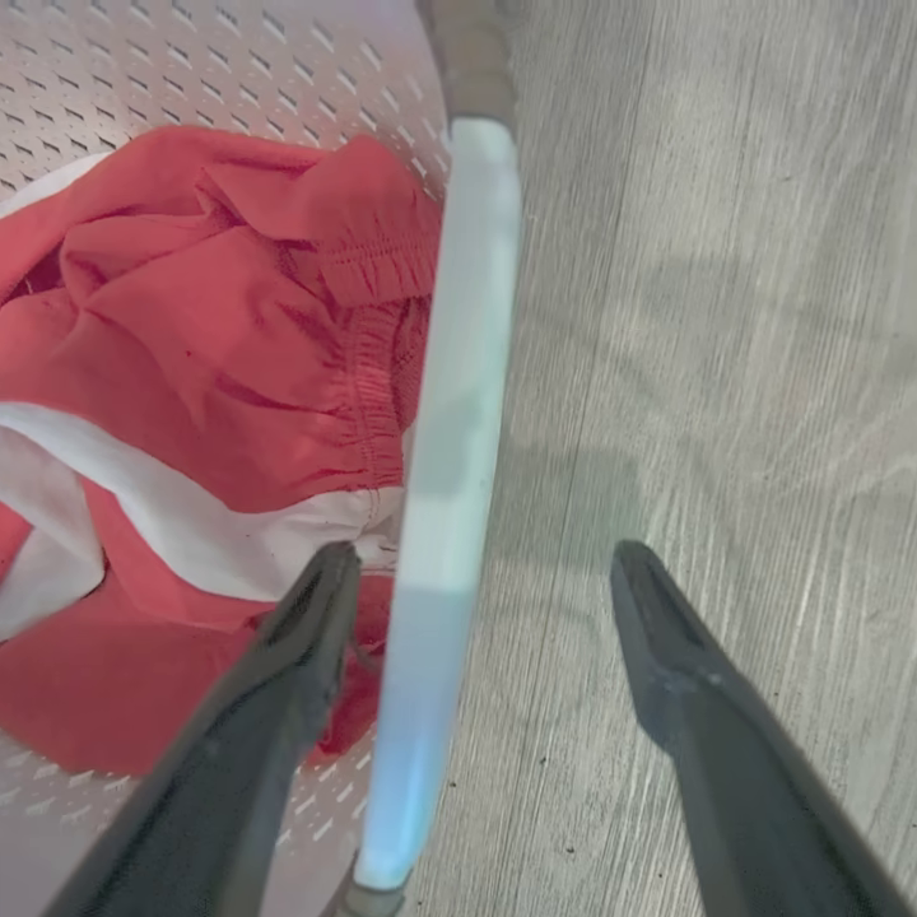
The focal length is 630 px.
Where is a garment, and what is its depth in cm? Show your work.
Pixel: (148, 399)
Opposite edges: (97, 768), (183, 128)
Apparent size = √((183 - 97)² + (768 - 128)²) = 646 px
Real size ≈ 19.9 cm
Distance = focal length · real size / apparent size = 630 · 19.9 / 646 = 19.4 cm
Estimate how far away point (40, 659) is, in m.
0.197
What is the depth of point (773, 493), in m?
0.223
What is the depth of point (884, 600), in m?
0.216
